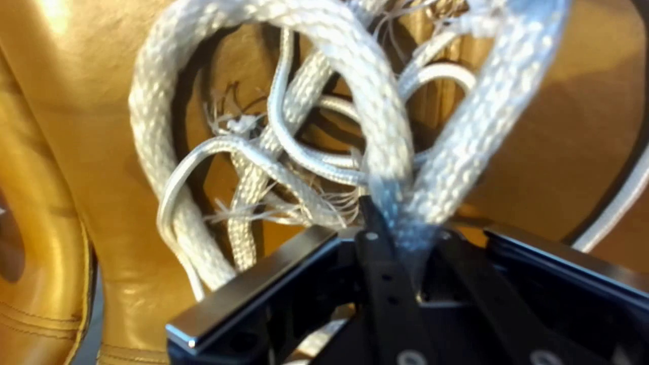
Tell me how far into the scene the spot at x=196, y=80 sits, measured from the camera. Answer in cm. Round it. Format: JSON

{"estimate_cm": 18}

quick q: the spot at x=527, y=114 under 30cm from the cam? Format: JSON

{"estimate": true}

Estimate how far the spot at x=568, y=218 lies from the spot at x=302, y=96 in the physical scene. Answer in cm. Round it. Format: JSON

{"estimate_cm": 13}

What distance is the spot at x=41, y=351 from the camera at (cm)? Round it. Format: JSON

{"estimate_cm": 24}

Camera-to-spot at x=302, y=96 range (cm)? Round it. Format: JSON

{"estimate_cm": 16}

